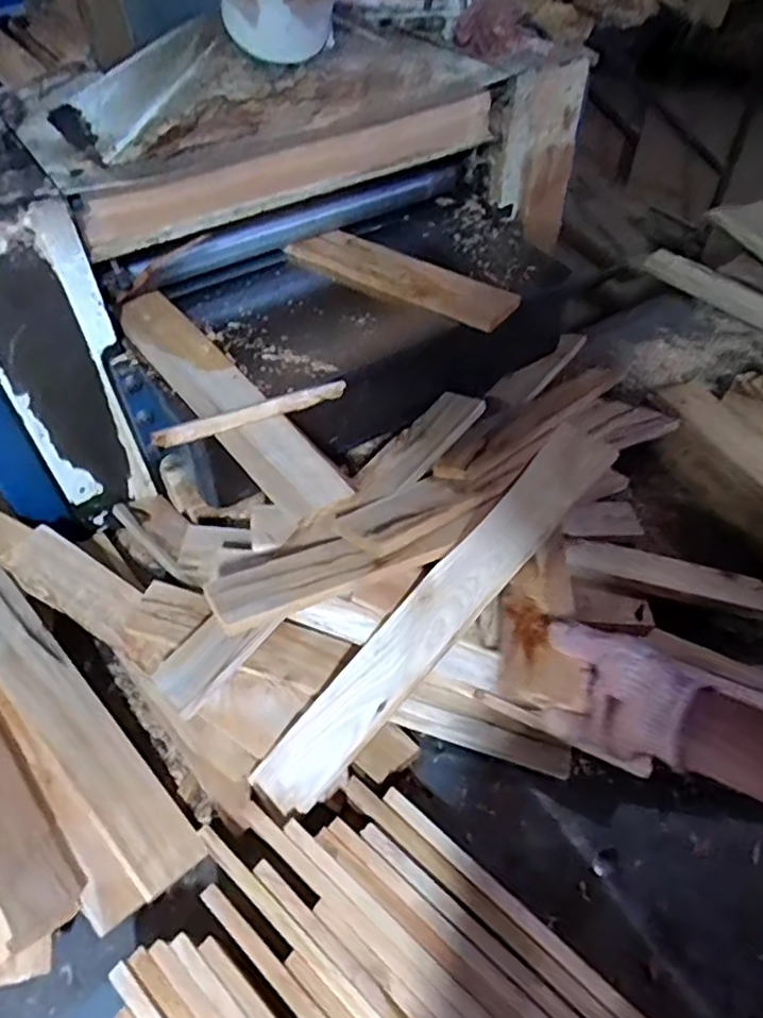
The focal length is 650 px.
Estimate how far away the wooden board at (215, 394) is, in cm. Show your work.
Edges: (128, 301), (327, 509)
Real span ≈ 30.1 cm
Apparent span = sqrt((327 - 128)^2 + (509 - 301)^2) = 288 px
Depth = focal length * real span / apparent span = 650 * 30.1 / 288 = 67.9 cm
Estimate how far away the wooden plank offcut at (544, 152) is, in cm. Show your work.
Edges: (583, 51), (547, 253)
Real span ≈ 28.5 cm
Apparent span = sqrt((583 - 547)^2 + (253 - 51)^2) = 205 px
Depth = focal length * real span / apparent span = 650 * 28.5 / 205 = 90.4 cm
